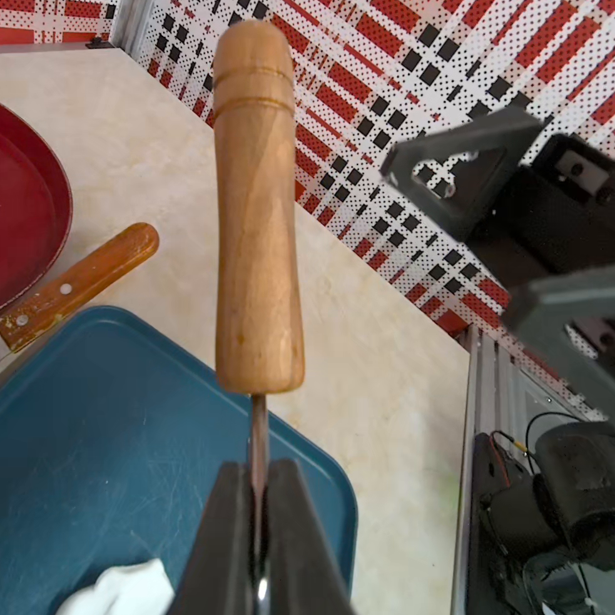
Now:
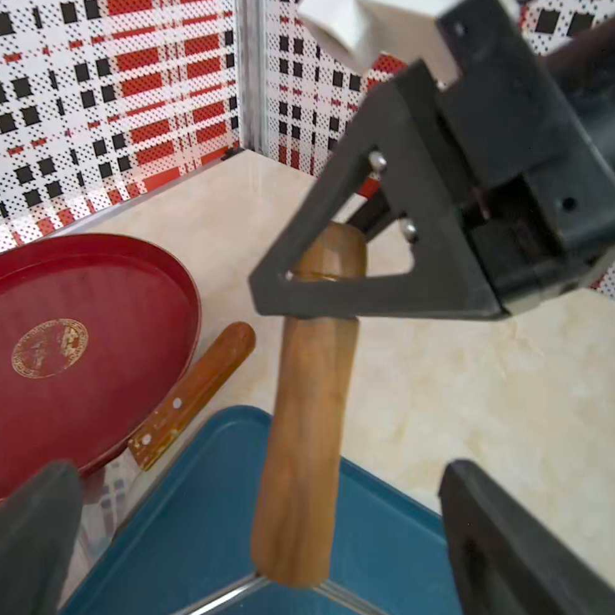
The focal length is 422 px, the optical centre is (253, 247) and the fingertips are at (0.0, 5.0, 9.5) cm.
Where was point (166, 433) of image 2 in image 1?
[49, 317]
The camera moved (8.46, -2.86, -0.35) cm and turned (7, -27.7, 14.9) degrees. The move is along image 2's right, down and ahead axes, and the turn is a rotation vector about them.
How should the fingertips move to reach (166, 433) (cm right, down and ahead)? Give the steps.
Match in image 1: (49, 317)
Lens distortion: small
Corrected for the turn = (49, 317) rotated by (-7, 27.7, -14.9) degrees = (292, 385)
Parallax in x = 292 - 166 = 126 px
Pixels from centre = 292 - 253 = 39 px
Depth = (focal length * move right - pixels from centre * move ahead) / parallax = (422 * 8.46 - 39 * (-0.35)) / 126 = (3570.12 - (-13.65)) / 126 = 3583.77 / 126 = 28.4 cm
Right of the camera: about -5.8 cm
Down from the camera: about 11.8 cm
From the fingertips = (right, down, depth) - fingertips = (-5.8, 11.8, 28.4) - (0.0, 5.0, 9.5) = (-5.8, 6.8, 18.9) cm
If I closed now, would that point be between the fingertips? no
